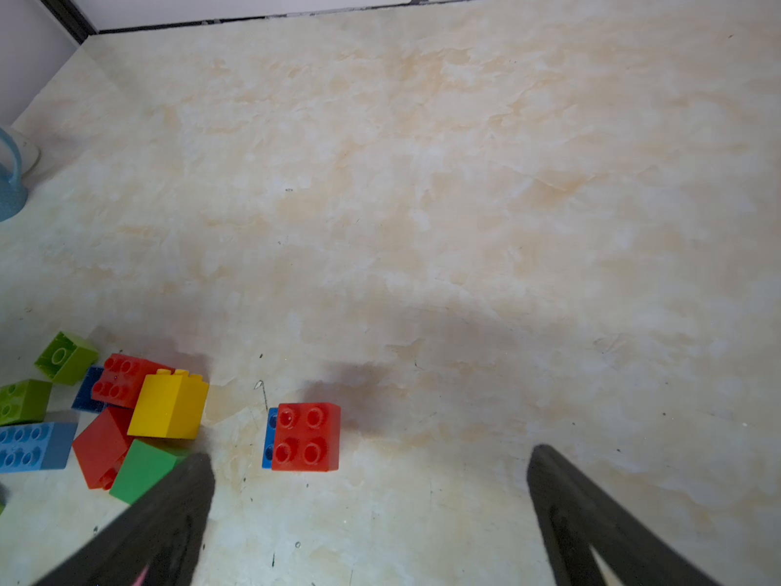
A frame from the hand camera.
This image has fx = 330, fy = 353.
The way the green brick at (68,357) must go, vertically in the frame, to land at the blue brick at (19,448) is down.
With the blue brick at (19,448) as the reference, the red square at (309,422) lies to the right in the picture.
Relative to the red square, the green brick at (68,357) is on the left in the image.
